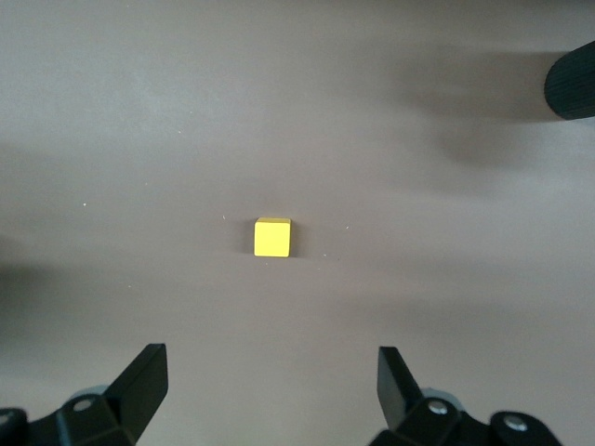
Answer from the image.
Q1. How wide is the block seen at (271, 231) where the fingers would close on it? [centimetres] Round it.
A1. 5 centimetres

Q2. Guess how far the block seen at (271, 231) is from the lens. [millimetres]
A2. 503 millimetres

